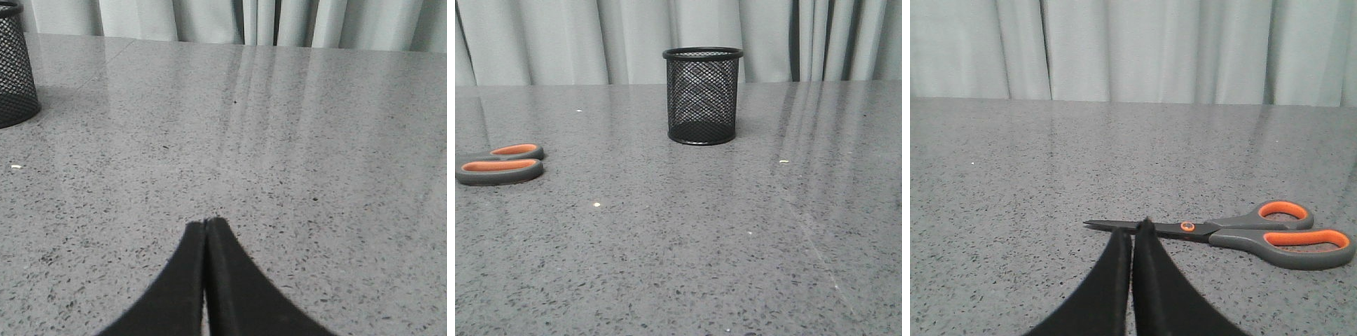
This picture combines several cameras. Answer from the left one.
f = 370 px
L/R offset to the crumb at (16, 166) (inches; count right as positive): -6
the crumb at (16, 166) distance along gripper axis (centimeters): 16
